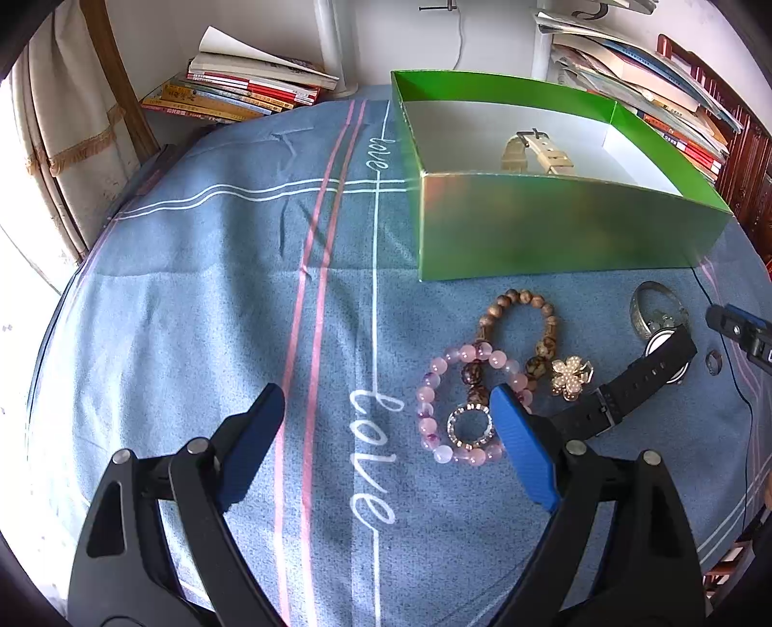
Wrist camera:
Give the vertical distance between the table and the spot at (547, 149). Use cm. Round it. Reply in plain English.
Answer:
Its height is 6 cm.
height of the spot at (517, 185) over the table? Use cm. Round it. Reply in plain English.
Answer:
It's 7 cm up.
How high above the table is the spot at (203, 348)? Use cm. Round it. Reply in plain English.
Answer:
Its height is 0 cm.
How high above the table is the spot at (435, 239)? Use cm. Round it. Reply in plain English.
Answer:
Its height is 4 cm.
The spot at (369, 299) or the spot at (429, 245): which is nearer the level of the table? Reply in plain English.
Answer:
The spot at (369, 299) is lower.
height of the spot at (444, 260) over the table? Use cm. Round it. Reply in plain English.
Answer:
Its height is 2 cm.
